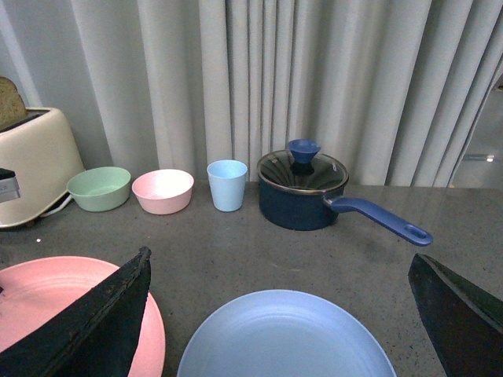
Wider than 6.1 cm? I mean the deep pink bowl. yes
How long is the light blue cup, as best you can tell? 10.6 cm
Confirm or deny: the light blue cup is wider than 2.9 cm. yes
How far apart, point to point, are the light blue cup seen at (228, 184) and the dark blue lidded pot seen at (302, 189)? 13.8 cm
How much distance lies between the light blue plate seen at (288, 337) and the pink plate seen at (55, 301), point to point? 29.7 cm
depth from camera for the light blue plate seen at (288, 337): 36.9 cm
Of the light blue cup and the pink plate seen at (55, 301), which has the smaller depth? the pink plate
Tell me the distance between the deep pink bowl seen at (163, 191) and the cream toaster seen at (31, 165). 23.4 cm
